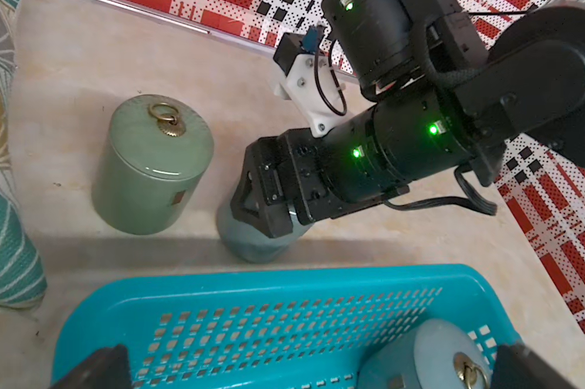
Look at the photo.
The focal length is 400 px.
With respect to the fingers, the green canister is located on the left.
Distance from the claw tips to the turquoise basket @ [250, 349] is estimated at 9 in.
The distance from the camera to the green canister is 12 in.
